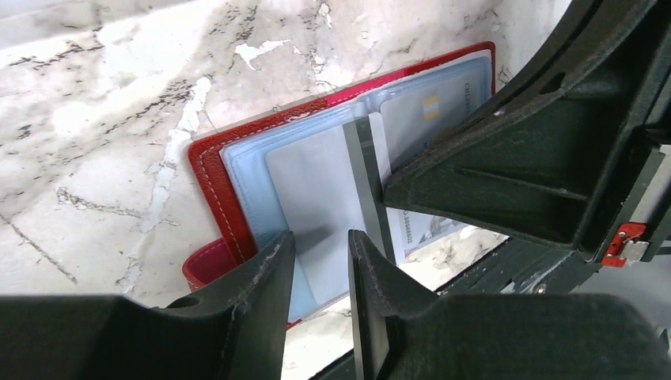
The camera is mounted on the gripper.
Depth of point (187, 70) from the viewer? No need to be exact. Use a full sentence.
The z-distance from the camera to point (187, 70) is 12 centimeters.
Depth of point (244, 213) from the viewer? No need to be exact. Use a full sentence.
The z-distance from the camera to point (244, 213) is 14 centimeters.
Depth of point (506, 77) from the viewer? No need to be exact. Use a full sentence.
The z-distance from the camera to point (506, 77) is 20 centimeters.
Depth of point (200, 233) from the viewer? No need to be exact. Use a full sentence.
The z-distance from the camera to point (200, 233) is 14 centimeters.
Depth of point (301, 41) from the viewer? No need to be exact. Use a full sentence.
The z-distance from the camera to point (301, 41) is 13 centimeters.
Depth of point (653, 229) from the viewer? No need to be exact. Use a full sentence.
The z-distance from the camera to point (653, 229) is 12 centimeters.
